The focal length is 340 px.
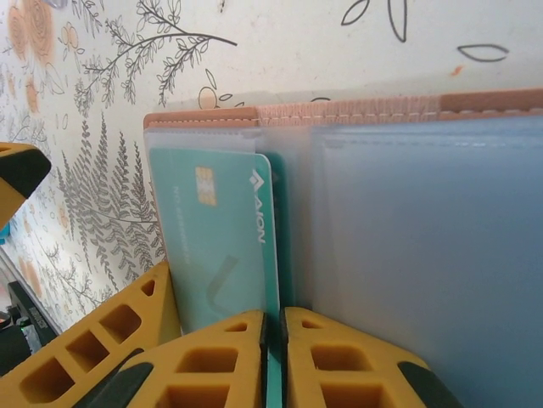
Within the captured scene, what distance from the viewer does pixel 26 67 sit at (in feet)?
0.694

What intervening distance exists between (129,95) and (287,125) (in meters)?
0.086

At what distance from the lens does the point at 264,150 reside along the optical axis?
0.082 meters

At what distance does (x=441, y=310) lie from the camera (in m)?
0.065

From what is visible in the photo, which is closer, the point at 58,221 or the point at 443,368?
the point at 443,368

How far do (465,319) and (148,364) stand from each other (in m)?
0.061

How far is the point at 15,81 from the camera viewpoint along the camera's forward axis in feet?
0.764

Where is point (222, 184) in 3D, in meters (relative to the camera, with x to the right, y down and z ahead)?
(-0.013, -0.005, 0.089)

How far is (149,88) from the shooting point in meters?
0.124

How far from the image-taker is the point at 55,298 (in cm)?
29.8

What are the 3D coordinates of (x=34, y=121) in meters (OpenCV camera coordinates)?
(-0.162, -0.055, 0.225)

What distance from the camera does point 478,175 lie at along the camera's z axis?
5.5cm

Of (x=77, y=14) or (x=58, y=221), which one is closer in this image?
(x=77, y=14)

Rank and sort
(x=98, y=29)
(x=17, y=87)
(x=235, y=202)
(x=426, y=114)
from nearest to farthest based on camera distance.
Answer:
(x=426, y=114)
(x=235, y=202)
(x=98, y=29)
(x=17, y=87)

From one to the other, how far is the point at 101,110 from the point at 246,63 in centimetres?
9.7

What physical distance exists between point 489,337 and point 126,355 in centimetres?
9.4

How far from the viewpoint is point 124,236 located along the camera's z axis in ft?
0.553

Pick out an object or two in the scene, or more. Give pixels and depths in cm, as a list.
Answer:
- card holder (356, 110): 7.1 cm
- darker teal card (274, 213): 8.6 cm
- light teal credit card (216, 246): 9.9 cm
